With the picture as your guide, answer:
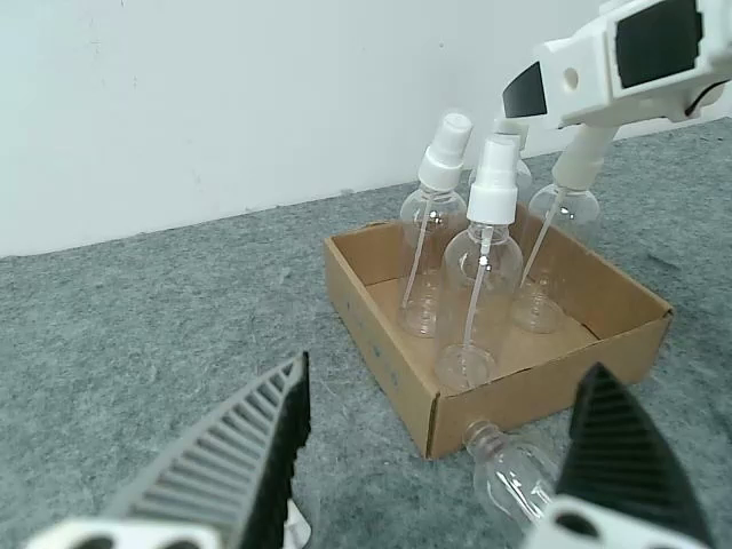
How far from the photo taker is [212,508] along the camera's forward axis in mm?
79

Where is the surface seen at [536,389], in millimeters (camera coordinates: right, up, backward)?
(103, -67, -311)

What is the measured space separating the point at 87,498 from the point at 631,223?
1.710 feet

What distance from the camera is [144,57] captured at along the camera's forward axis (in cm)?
45.5

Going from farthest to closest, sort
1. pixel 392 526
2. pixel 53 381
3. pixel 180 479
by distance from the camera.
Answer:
pixel 53 381 → pixel 392 526 → pixel 180 479

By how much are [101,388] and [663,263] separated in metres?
0.488

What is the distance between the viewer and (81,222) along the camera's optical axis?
0.527m

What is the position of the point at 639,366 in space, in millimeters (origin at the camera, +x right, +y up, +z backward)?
(187, -60, -353)

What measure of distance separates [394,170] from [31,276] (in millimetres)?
392

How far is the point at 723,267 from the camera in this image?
1.535 feet

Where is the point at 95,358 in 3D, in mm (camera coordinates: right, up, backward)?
(-211, -63, -405)

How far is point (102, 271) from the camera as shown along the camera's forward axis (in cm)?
48.7

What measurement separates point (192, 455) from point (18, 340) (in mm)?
416

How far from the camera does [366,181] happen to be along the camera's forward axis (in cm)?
61.4

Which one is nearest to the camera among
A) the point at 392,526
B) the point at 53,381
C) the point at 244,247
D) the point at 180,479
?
the point at 180,479

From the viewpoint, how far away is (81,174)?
0.499 m

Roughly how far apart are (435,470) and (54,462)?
9.64 inches

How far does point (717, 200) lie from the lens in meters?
0.549

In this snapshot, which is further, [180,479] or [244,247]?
[244,247]

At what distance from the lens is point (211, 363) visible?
40.0 cm

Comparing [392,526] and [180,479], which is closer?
[180,479]

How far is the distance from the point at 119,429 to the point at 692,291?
18.40 inches

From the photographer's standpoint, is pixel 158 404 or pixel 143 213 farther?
pixel 143 213
